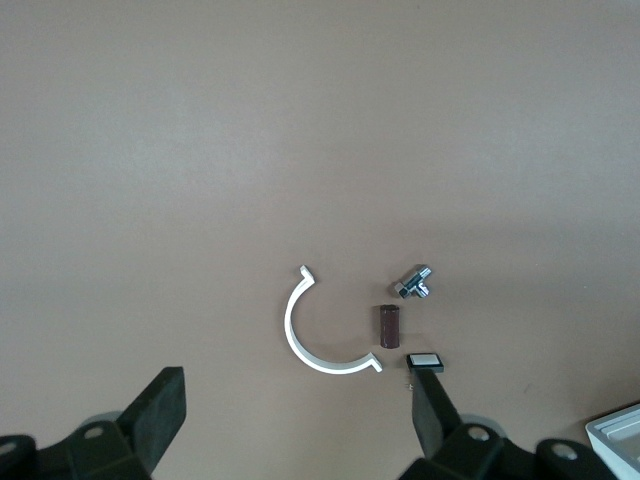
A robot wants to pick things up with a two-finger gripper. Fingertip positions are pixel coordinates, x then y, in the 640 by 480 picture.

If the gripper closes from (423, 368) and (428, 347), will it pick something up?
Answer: Yes

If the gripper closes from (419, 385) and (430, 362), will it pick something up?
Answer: No

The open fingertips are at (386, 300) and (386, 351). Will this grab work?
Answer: Yes

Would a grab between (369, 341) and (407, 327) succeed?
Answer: Yes

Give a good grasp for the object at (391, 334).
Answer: [[373, 326], [403, 325]]

